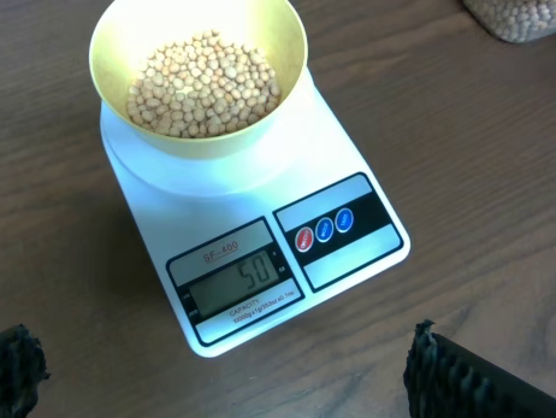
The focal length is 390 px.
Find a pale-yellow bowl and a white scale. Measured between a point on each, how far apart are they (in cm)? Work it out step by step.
Pale-yellow bowl: at (284, 42), depth ≈ 23.3 cm
White scale: at (358, 246), depth ≈ 24.3 cm
Difference in the image plane ≈ 13.1 cm
Depth difference = 24.3 − 23.3 = 1.0 cm
Straight-line distance = √(difference in the image plane² + depth difference²) = √(13.1² + 1.0²) = 13.1 cm
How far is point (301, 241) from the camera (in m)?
0.242
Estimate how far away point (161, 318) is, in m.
0.243
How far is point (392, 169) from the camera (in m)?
0.280
